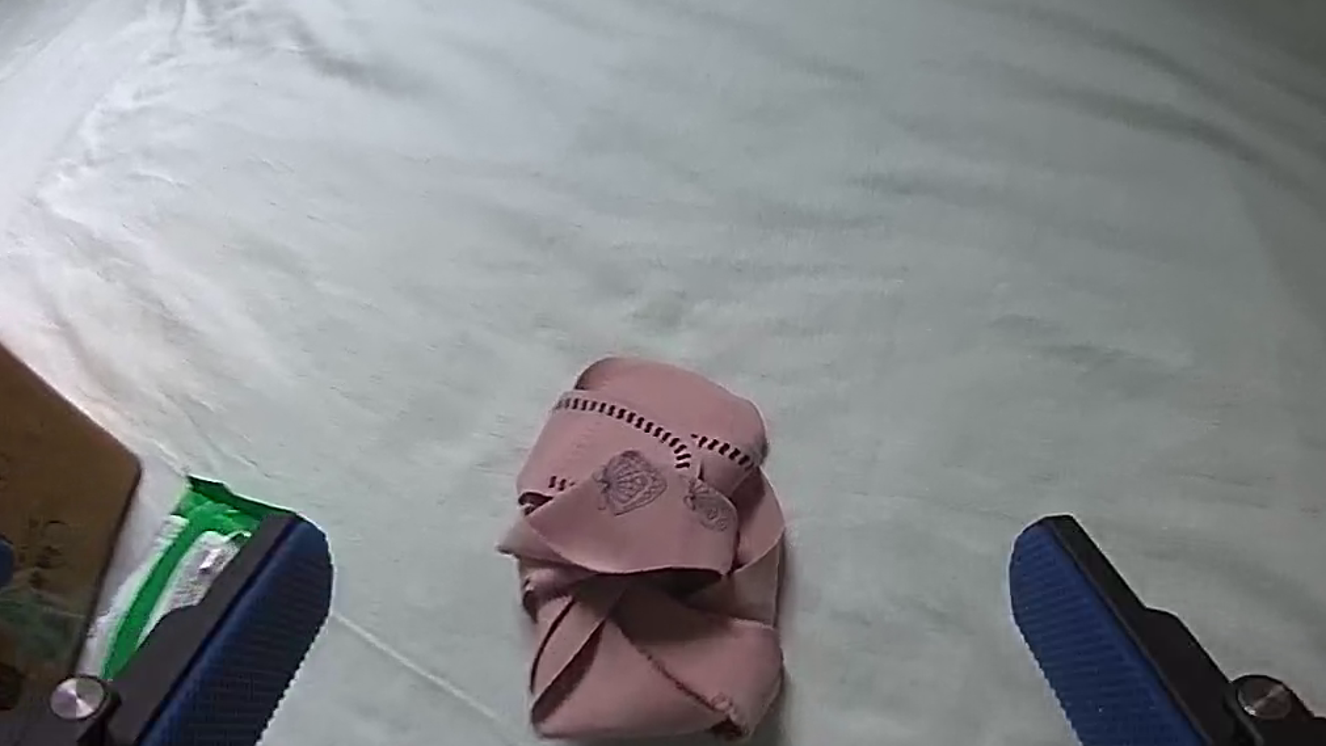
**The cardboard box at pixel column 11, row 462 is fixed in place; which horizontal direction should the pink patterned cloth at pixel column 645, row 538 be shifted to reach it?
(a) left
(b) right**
(a)

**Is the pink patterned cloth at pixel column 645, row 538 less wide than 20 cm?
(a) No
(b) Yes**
(b)

